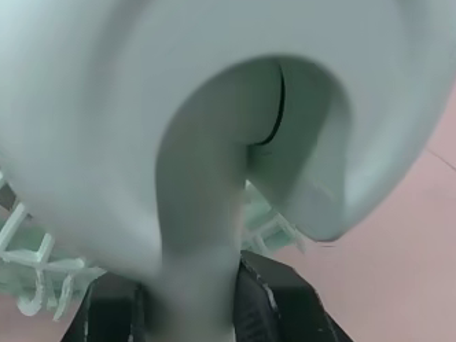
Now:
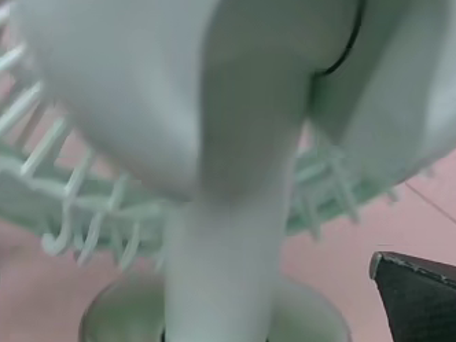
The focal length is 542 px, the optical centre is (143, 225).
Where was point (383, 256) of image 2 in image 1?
on the gripper
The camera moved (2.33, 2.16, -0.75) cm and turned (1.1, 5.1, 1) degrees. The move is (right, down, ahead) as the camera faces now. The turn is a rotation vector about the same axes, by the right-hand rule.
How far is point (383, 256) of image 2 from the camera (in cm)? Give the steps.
Same point in image 1: it moves with the camera, so can't triangulate
Depth by eye: about 9.7 cm
